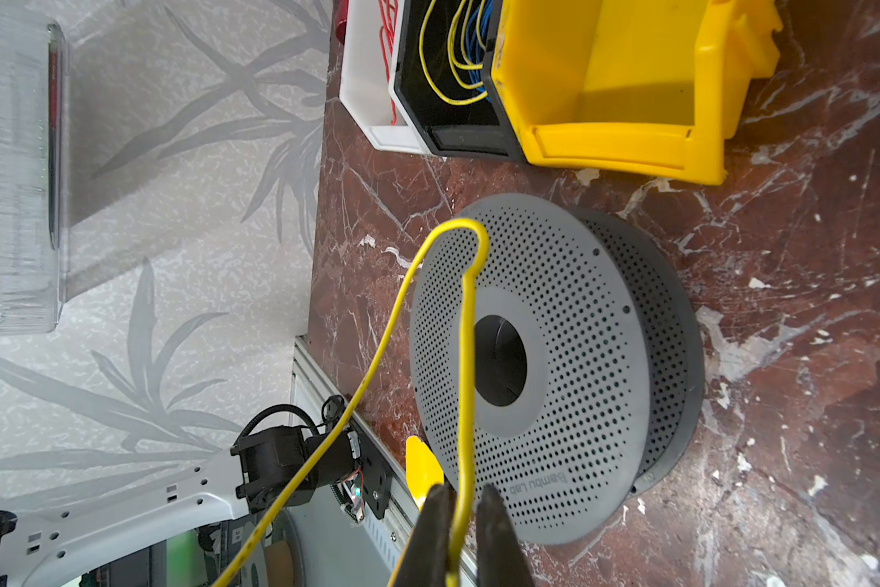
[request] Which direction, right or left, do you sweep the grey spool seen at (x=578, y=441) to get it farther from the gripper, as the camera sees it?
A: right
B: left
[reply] A
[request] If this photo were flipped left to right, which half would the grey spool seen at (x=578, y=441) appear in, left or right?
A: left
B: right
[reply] A
